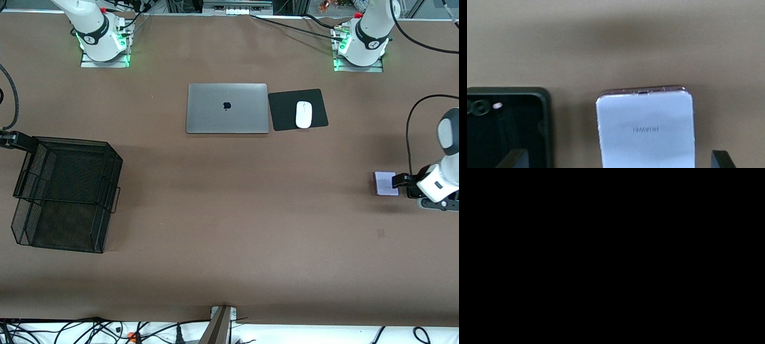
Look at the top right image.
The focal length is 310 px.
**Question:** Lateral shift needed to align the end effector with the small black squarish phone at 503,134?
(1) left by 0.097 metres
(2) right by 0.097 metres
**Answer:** (1) left by 0.097 metres

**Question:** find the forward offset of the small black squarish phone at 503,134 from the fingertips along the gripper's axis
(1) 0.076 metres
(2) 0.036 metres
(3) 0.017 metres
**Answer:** (1) 0.076 metres

